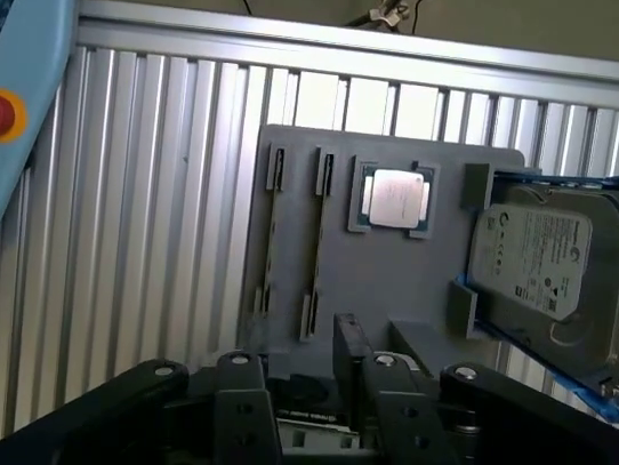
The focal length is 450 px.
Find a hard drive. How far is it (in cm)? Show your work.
Pixel: (551, 250)
Edge pixels: (549, 184), (549, 365)
Apparent span = 365 - 184 = 181 px
True span ≈ 10.3 cm
Distance from the camera = focal length · true span / apparent span = 450 · 10.3 / 181 = 25.6 cm
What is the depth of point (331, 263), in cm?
35.2
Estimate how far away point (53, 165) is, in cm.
35.6
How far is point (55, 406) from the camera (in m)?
0.36
